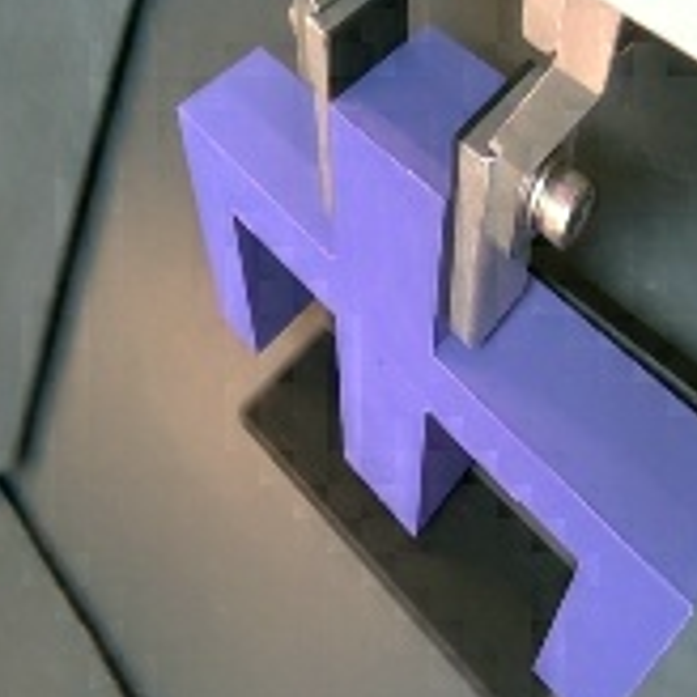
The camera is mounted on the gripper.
Point (57, 401) has a depth from the camera of 35 cm.
The depth at point (261, 325) is 22 cm.
The camera is separated from point (456, 210) by 12 cm.
Looking through the camera, point (405, 452) is about 18 cm away.
Of point (121, 218) and point (227, 312), the lower depth value goes to point (227, 312).
The distance of point (261, 325) from point (456, 210) is about 11 cm.
The distance of point (57, 401) from point (405, 452) is about 24 cm.
